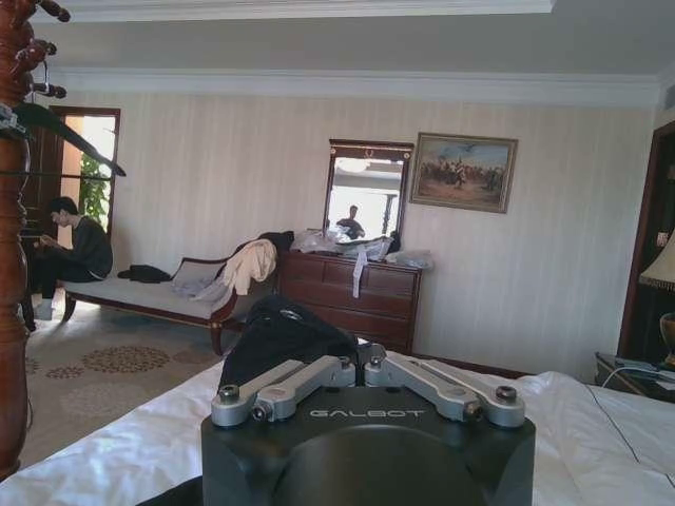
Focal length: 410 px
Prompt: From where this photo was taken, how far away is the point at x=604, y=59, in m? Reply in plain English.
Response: 2.95 meters or so.

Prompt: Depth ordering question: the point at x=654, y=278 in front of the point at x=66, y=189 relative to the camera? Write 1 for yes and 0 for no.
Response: 1

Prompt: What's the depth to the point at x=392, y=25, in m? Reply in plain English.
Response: 2.79 meters.

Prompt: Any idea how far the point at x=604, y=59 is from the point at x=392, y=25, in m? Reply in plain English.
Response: My estimate is 1.57 meters.

